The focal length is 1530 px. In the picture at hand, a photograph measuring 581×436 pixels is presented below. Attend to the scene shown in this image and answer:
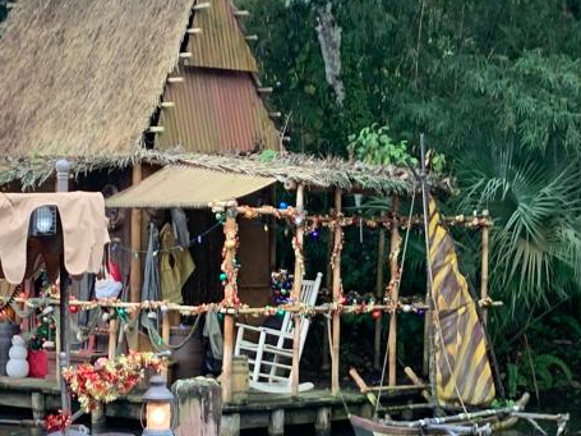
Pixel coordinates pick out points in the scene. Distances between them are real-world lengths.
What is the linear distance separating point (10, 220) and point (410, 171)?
38.1 ft

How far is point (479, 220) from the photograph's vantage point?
1947 centimetres

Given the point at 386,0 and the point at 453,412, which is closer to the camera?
the point at 453,412

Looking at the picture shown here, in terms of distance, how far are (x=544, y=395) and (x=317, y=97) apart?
19.0ft

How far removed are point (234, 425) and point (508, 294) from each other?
536 cm

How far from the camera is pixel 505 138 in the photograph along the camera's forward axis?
2079 centimetres

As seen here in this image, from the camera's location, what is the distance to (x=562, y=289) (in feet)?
66.9

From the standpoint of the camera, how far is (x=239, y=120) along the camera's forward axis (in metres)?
21.7

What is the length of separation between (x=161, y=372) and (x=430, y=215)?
7583 millimetres

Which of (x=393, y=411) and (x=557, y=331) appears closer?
(x=393, y=411)

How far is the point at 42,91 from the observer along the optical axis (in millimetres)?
21473

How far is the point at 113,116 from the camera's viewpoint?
797 inches

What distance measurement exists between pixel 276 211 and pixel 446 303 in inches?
106

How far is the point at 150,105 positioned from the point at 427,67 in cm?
492

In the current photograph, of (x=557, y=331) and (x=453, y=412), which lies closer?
(x=453, y=412)

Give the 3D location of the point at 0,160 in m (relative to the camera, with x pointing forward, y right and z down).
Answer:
(20.14, -3.82, -0.76)

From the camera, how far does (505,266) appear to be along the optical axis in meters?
20.4

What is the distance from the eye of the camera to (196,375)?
19415 mm

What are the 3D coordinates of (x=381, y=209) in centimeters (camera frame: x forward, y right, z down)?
(2102, 124, -12)

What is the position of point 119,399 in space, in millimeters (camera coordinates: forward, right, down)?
(18292, -2060, 2181)

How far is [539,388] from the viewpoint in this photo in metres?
22.8
